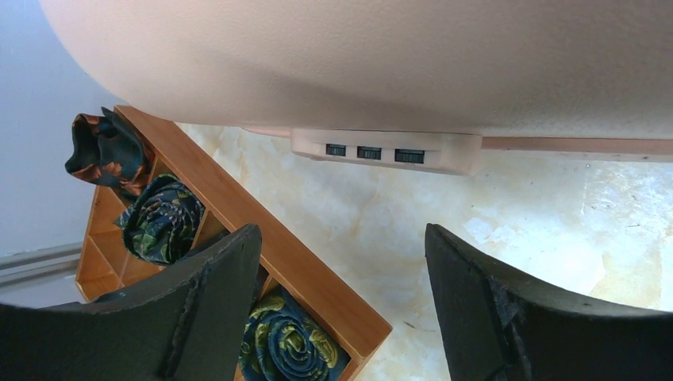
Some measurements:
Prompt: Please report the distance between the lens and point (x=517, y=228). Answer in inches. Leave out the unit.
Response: 8.2

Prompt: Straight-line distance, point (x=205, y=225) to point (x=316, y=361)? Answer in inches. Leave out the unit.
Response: 5.7

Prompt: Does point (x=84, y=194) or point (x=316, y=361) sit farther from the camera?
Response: point (x=84, y=194)

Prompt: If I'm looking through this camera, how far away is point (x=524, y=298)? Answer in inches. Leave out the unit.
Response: 2.9

